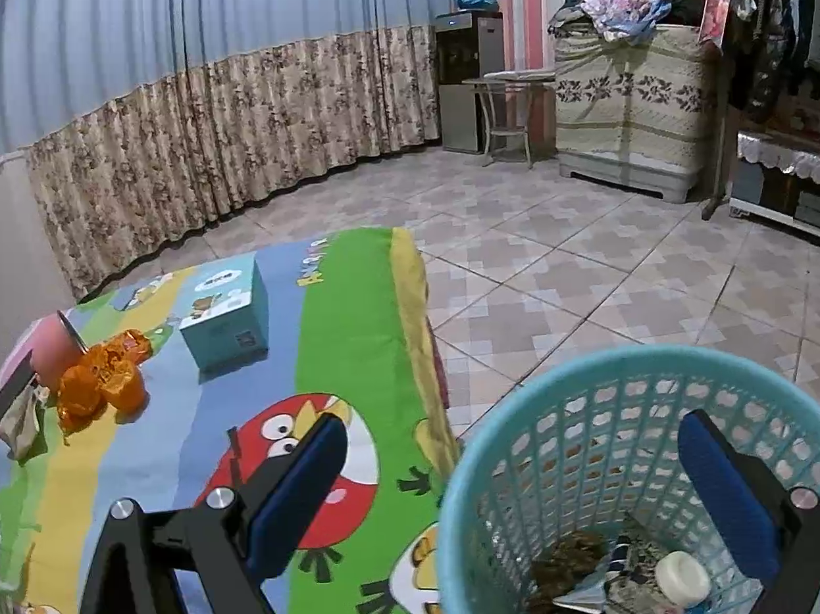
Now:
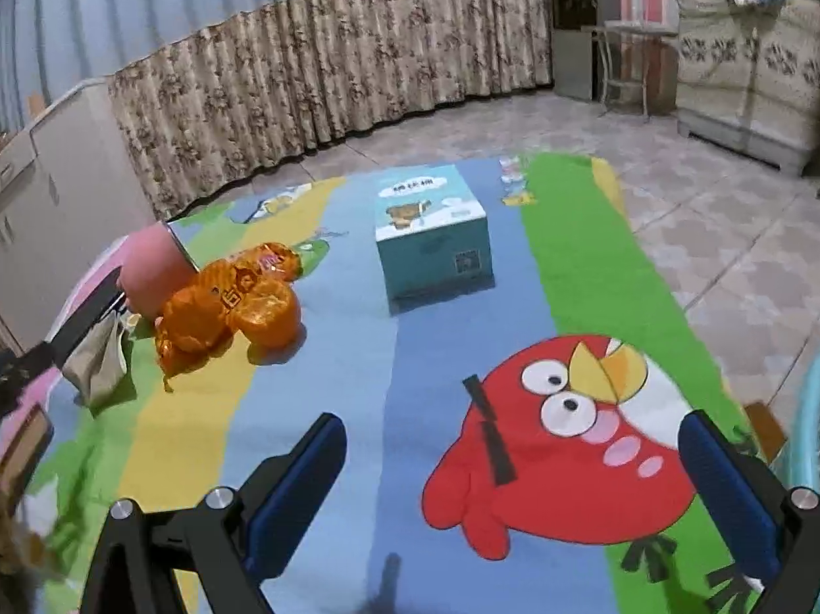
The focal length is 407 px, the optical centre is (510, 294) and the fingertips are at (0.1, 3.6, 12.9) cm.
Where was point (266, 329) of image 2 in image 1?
[120, 397]
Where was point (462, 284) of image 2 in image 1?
[246, 357]
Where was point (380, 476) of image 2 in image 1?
[174, 495]
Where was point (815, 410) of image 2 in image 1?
[472, 458]
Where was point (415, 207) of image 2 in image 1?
[210, 299]
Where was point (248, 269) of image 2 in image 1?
[115, 351]
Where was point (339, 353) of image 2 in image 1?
[164, 413]
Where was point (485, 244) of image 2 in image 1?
[258, 324]
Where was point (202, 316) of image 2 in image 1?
[84, 389]
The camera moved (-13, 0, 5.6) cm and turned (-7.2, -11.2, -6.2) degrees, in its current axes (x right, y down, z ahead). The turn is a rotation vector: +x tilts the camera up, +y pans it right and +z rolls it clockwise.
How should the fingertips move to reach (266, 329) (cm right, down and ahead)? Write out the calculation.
Match in image 1: (120, 397)
Lens distortion: too large to triangulate
Depth ≈ 21.4 cm
Right of the camera ≈ -14.7 cm
Down from the camera ≈ 2.1 cm
From the fingertips = (right, down, depth) − fingertips = (-14.7, 2.1, 21.4) − (0.1, 3.6, 12.9) = (-14.8, -1.5, 8.5) cm
Between the fingers? no
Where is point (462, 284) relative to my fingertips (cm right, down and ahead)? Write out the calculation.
Match in image 1: (246, 357)
Lens distortion: too large to triangulate
Depth ≈ 26.5 cm
Right of the camera = (x − centre x) × depth / focal length = (462 − 510) × 26.5 / 407 = -3.1 cm
Down from the camera = (y − centre y) × depth / focal length = (284 − 294) × 26.5 / 407 = -0.7 cm
From the fingertips = (right, down, depth) − fingertips = (-3.1, -0.7, 26.5) − (0.1, 3.6, 12.9) = (-3.2, -4.3, 13.6) cm
Between the fingers? no
